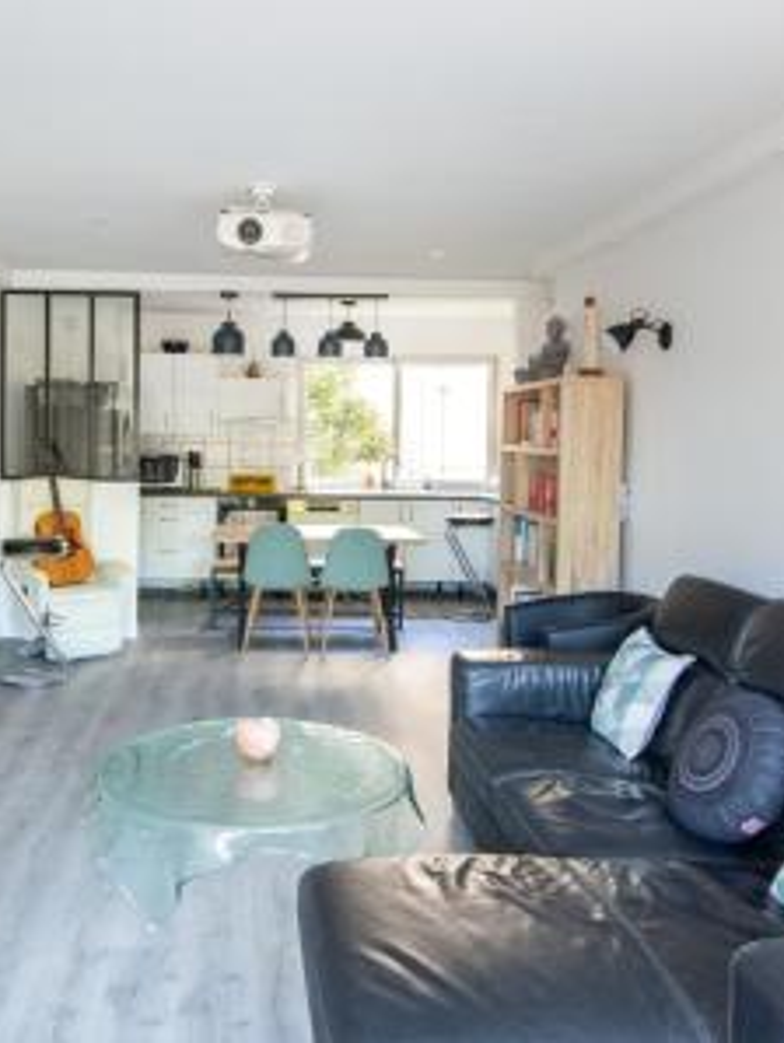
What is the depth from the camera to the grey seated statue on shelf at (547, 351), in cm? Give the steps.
Edges: (561, 315), (519, 383)
Actual span across the view ≈ 42.1 cm
Span in pixels = sqrt((561 - 519)^2 + (383 - 315)^2) = 80 px
Focal length ≈ 980 px
Distance from the camera = focal length * actual span / span in pixels = 980 * 42.1 / 80 = 515.7 cm
